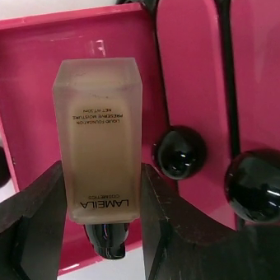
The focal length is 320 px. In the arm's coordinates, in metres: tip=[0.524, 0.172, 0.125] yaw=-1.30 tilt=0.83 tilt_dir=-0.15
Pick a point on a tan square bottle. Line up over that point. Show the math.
Tan square bottle: pixel (97, 135)
Where the gripper would land: (103, 170)
Offset right in the picture ≈ -0.012 m
Offset up in the picture ≈ 0.021 m
Picture right, in the arm's axes = (cos(yaw), sin(yaw)) = (cos(-1.30), sin(-1.30)) = (0.267, -0.964)
Picture up, in the arm's axes = (-sin(yaw), cos(yaw)) = (0.964, 0.267)
Move = offset right · picture right + offset up · picture up = -0.012 · (0.267, -0.964) + 0.021 · (0.964, 0.267) = (0.017, 0.017) m
New position = tip + move = (0.524, 0.172) + (0.017, 0.017) = (0.541, 0.189) m
Distance to move = √(0.017² + 0.017²) = 0.024 m
Lined up before moving (within 0.02 m)? 0.024 ≥ 0.02, so no
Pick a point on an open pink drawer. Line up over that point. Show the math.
Open pink drawer: pixel (30, 57)
Where the gripper would land: (103, 170)
Offset right in the picture ≈ -0.016 m
Offset up in the picture ≈ 0.057 m
Picture right, in the arm's axes = (cos(yaw), sin(yaw)) = (cos(-1.30), sin(-1.30)) = (0.267, -0.964)
Picture up, in the arm's axes = (-sin(yaw), cos(yaw)) = (0.964, 0.267)
Move = offset right · picture right + offset up · picture up = -0.016 · (0.267, -0.964) + 0.057 · (0.964, 0.267) = (0.051, 0.031) m
New position = tip + move = (0.524, 0.172) + (0.051, 0.031) = (0.575, 0.203) m
Distance to move = √(0.051² + 0.031²) = 0.060 m
Lined up before moving (within 0.02 m)? 0.060 ≥ 0.02, so no
